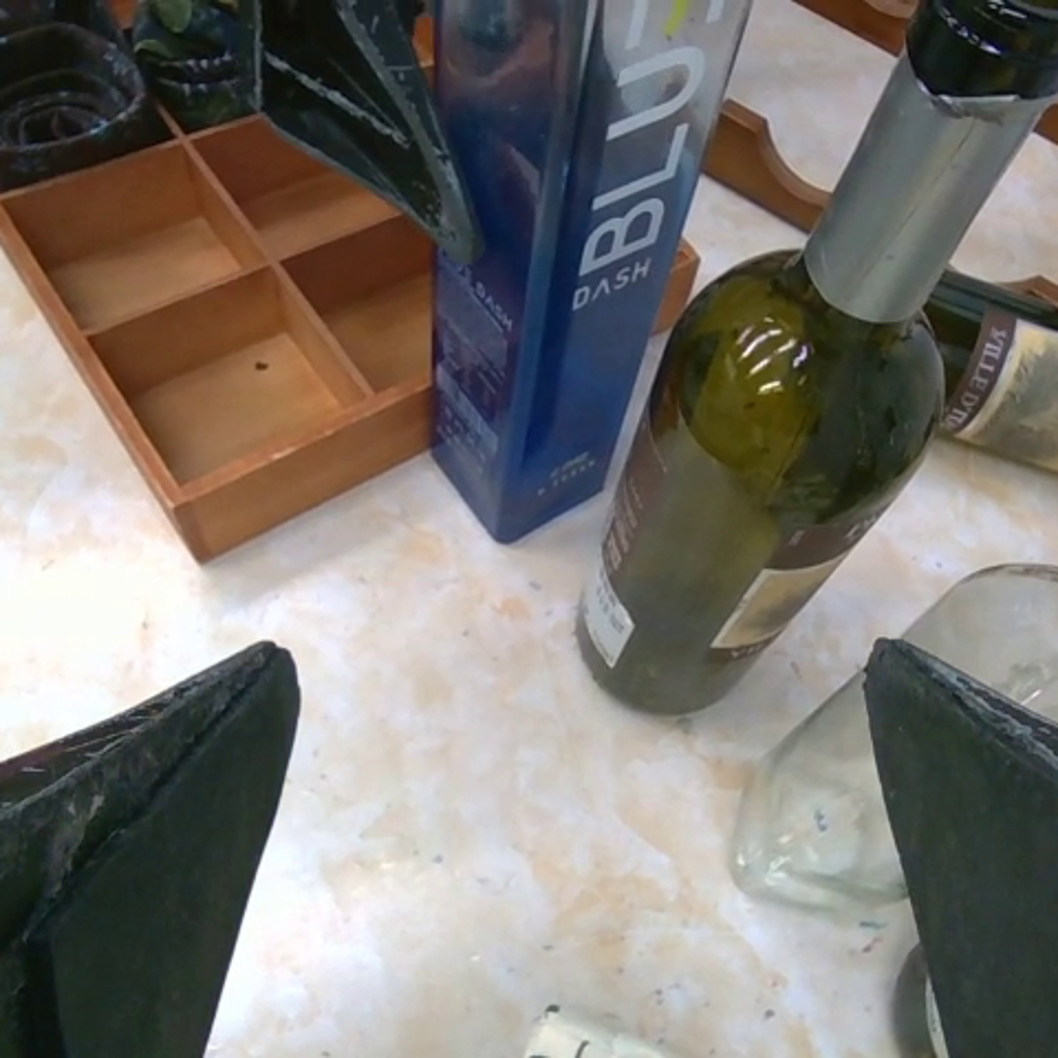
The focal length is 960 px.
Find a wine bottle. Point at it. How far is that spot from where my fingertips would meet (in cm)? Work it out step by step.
Where the fingertips would meet: pixel (581, 667), depth ≈ 14.9 cm
Wine bottle: pixel (790, 417), depth ≈ 22.7 cm
Forward = object depth − fingertip depth = 22.7 − 14.9 = 7.8 cm
Right of the fingertips ≈ 4.8 cm
Down from the fingertips ≈ -4.8 cm
Total distance = √(forward² + right² + down²) = √(7.8² + 4.8² + (-4.8)²) = 10.3 cm
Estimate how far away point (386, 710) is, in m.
0.375
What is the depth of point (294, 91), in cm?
28.0
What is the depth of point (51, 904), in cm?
8.2
